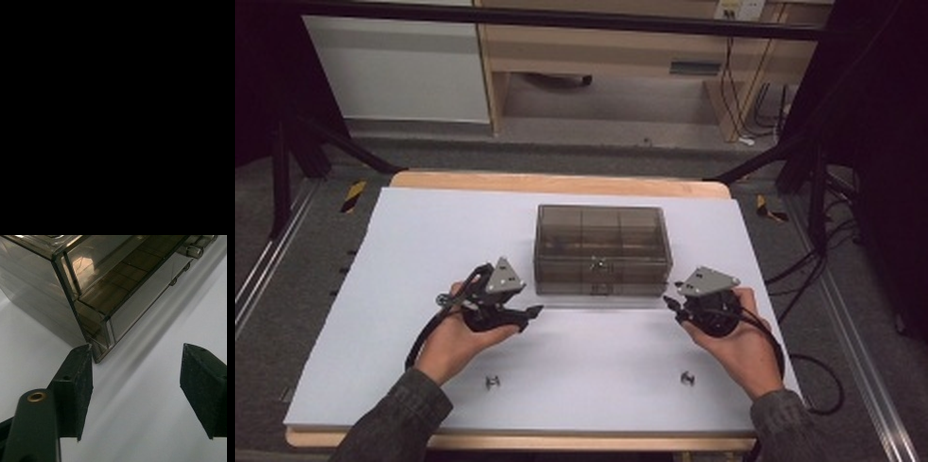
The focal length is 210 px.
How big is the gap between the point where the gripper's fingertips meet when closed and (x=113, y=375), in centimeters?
6.1

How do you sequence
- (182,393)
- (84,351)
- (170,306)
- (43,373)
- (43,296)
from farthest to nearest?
(170,306) → (43,373) → (182,393) → (43,296) → (84,351)

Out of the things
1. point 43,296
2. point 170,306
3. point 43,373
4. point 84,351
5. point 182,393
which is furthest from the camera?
point 170,306

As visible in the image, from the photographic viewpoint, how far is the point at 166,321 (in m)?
0.19

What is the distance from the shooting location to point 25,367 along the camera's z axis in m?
0.18

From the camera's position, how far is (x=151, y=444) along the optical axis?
0.14 metres

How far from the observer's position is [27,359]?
0.619 feet

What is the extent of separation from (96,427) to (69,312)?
0.280ft

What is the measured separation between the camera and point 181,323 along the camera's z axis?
0.19 m

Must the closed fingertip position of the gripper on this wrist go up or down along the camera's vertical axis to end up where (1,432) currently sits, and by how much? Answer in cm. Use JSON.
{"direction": "down", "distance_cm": 1.8}

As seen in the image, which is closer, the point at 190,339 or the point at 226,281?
the point at 190,339

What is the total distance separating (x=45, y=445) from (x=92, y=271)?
0.10 m

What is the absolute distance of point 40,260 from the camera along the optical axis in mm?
98

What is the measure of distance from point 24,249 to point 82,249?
0.03m

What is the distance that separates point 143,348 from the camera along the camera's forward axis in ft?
0.59

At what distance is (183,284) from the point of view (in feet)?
0.71

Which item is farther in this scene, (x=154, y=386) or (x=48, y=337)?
(x=48, y=337)

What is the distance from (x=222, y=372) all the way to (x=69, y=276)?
0.08m

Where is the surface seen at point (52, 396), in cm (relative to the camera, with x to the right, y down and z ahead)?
(-2.0, 1.6, 6.7)

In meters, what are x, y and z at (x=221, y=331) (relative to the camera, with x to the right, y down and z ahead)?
(0.097, -0.015, 0.182)

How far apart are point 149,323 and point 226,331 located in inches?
2.72

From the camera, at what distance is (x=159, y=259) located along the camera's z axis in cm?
16.2

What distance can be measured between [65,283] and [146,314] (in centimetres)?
11.2

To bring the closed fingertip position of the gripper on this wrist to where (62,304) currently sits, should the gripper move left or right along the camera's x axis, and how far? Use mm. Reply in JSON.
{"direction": "left", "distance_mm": 41}

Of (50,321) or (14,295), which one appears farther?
(14,295)

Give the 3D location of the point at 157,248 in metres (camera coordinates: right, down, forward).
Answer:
(0.035, -0.079, 0.160)

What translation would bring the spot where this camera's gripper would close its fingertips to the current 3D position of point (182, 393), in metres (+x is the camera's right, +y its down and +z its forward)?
(0.042, 0.027, 0.044)
